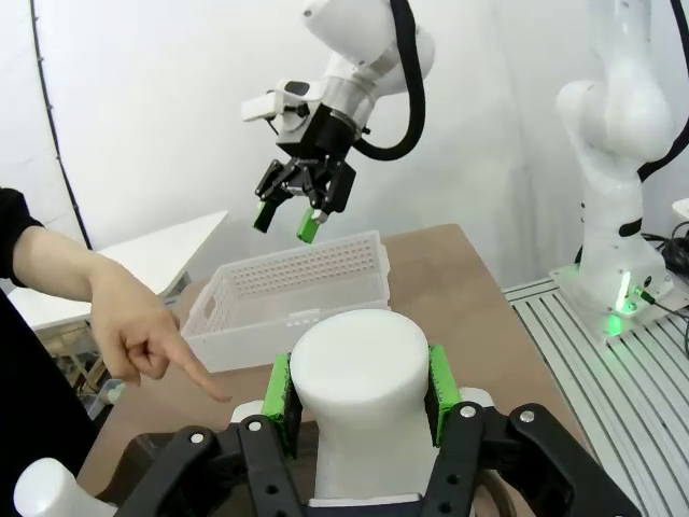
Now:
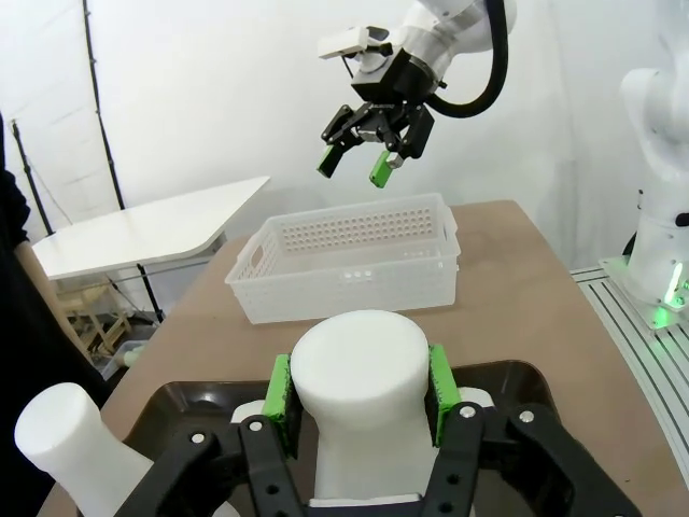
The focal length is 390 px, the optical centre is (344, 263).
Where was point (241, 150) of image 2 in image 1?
[199, 185]
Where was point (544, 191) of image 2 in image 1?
[499, 197]
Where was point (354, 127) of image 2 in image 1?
[284, 183]
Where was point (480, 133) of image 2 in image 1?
[430, 148]
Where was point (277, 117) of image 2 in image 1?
[230, 151]
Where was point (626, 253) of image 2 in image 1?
[577, 261]
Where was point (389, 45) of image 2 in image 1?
[305, 106]
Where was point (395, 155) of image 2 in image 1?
[319, 212]
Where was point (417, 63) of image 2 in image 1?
[337, 115]
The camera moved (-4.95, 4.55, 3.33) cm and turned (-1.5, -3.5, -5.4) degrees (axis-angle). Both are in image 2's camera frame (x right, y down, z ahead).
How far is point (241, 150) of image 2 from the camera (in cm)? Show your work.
Match in image 1: (199, 185)
Lens distortion: too large to triangulate
Depth by eye ≈ 140.8 cm
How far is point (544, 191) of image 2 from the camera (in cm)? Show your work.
Match in image 1: (499, 197)
Lens distortion: too large to triangulate
Depth by eye ≈ 130.0 cm
